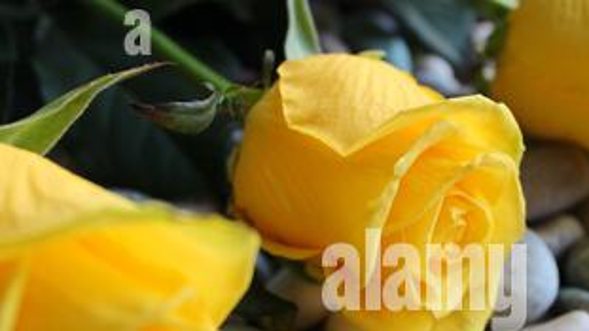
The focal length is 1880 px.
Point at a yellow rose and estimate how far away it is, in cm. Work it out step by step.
Position in the image: (379, 180)
Edges: (258, 104), (497, 271)
Apparent span = √((497 − 258)² + (271 − 104)²) = 292 px
Real span ≈ 5.4 cm
Distance = focal length × real span / apparent span = 1880 × 5.4 / 292 = 34.8 cm
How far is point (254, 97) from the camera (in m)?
0.370
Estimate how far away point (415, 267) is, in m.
0.344
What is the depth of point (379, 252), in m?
0.345
